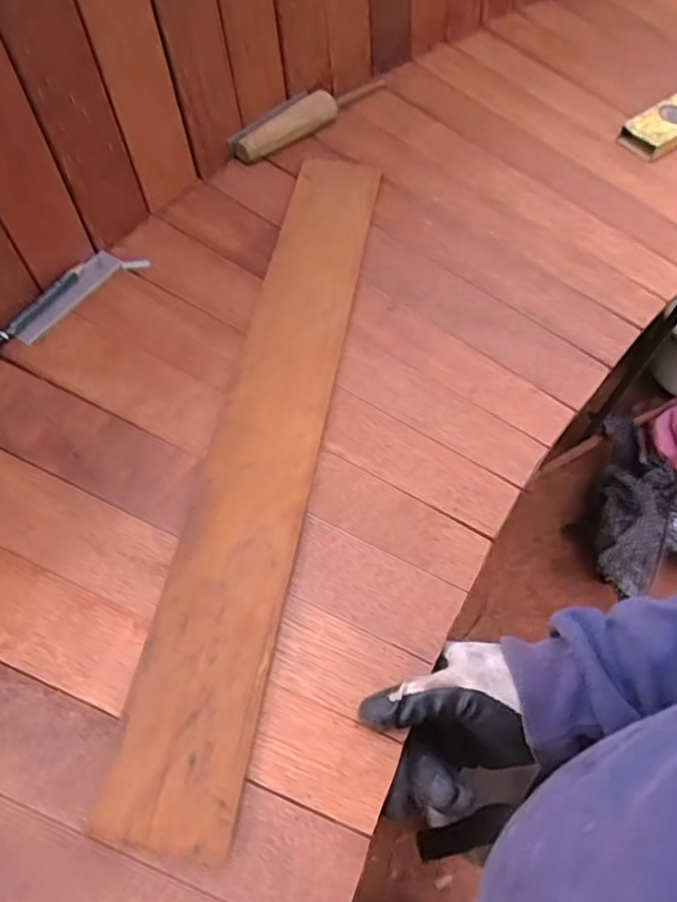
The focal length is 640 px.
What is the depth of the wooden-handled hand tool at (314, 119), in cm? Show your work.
Opposite edges: (233, 153), (384, 78)
Actual span parallel to the image plane ~ 17.9 cm
Span in pixels = sqrt((384 - 233)**2 + (153 - 78)**2) = 169 px
Depth = focal length * actual span / span in pixels = 640 * 17.9 / 169 = 67.8 cm
